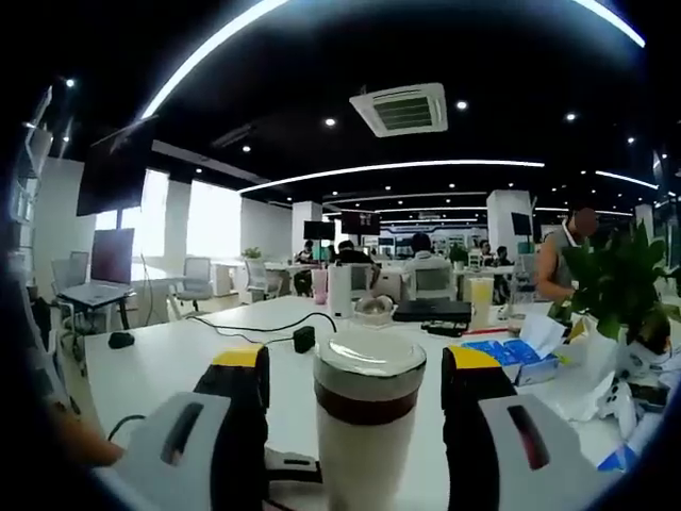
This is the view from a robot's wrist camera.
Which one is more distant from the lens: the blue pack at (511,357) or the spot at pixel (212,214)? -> spot at pixel (212,214)
